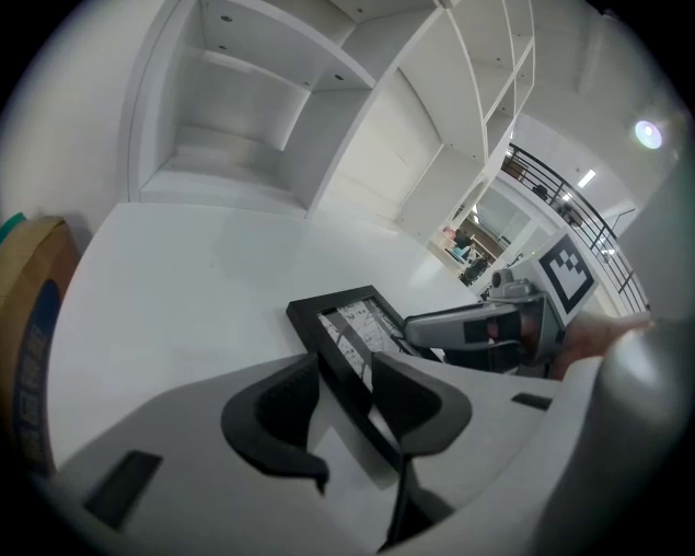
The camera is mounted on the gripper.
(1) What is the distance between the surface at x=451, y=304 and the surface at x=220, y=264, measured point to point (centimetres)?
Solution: Roughly 45.6 cm.
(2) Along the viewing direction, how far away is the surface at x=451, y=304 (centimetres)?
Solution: The surface at x=451, y=304 sits about 37.2 cm away.
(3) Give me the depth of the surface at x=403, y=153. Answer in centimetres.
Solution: Depth: 59.6 cm.
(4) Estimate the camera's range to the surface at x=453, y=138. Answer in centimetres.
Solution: It's 53.9 cm away.
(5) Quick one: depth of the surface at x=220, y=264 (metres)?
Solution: I'd estimate 0.129 m.
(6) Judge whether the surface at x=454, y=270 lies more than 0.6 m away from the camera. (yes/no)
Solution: Yes
